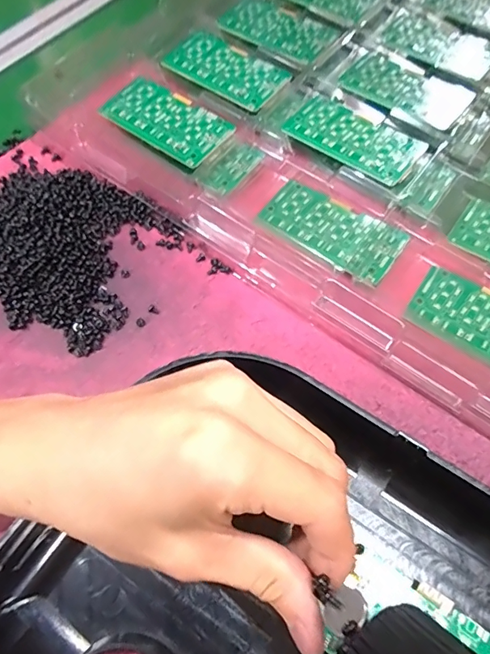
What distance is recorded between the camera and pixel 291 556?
0.160 m

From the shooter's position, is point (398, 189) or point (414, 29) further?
point (414, 29)

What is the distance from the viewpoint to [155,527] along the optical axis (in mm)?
146

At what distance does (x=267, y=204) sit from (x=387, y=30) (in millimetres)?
201

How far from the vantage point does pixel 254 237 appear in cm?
30.7

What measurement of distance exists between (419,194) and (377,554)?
0.226m

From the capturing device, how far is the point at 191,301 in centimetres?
29.2

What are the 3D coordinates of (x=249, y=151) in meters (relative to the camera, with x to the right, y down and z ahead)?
(0.003, -0.125, 0.327)

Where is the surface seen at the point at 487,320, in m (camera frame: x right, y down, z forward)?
(0.148, -0.004, 0.279)

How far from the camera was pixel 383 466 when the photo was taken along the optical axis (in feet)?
0.798

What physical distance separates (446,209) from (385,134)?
0.068 metres

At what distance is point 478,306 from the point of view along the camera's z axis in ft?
0.932

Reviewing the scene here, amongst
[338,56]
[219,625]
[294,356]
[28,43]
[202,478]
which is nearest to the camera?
[202,478]

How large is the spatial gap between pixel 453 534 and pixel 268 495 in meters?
0.146

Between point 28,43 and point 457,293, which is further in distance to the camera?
point 28,43

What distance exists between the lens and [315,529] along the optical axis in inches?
5.79

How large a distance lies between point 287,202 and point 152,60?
0.540 feet

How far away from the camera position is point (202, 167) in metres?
0.314

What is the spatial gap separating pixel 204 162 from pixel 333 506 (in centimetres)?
24.5

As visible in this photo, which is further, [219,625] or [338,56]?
[338,56]

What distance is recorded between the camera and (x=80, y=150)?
31.7 cm

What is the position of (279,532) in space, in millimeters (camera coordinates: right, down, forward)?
(13, 76, 169)

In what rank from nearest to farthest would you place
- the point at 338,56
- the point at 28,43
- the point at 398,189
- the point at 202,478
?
1. the point at 202,478
2. the point at 398,189
3. the point at 338,56
4. the point at 28,43
